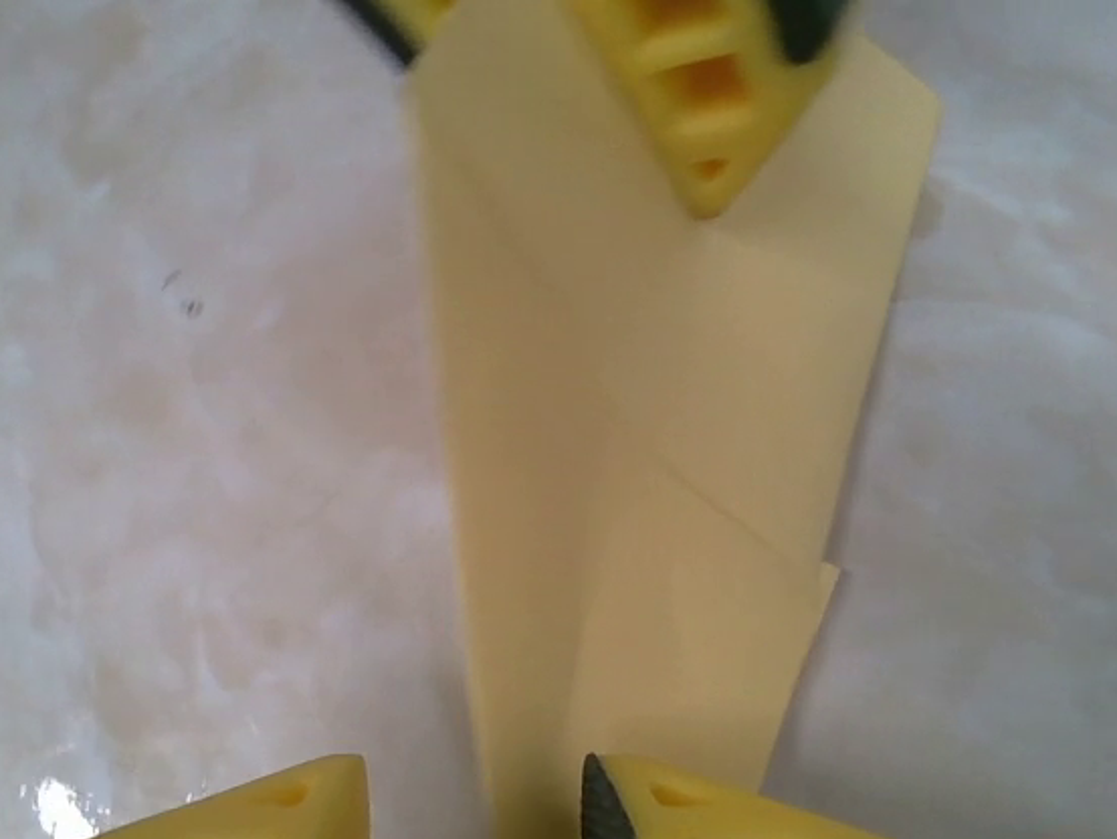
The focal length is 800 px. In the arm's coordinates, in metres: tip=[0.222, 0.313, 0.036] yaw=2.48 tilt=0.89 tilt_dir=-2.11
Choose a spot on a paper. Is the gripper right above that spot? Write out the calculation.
Paper: at (730, 318)
Going straight down, the gripper lands at: (506, 806)
Gap right in the image ~ 0.040 m
Gap up in the image ~ 0.073 m
Image right, in the arm's axes = (cos(yaw), sin(yaw)) = (cos(2.48), sin(2.48)) = (-0.789, 0.614)
Image up, in the arm's axes = (-sin(yaw), cos(yaw)) = (-0.614, -0.789)
Move = gap right * image right + gap up * image up = 0.040 * (-0.789, 0.614) + 0.073 * (-0.614, -0.789) = (-0.076, -0.033) m
New position = tip + move = (0.222, 0.313) + (-0.076, -0.033) = (0.146, 0.280) m
Length of the move = sqrt((-0.076)**2 + (-0.033)**2) = 0.083 m
Lined up (within 0.02 m)? 0.083 >= 0.02, so no
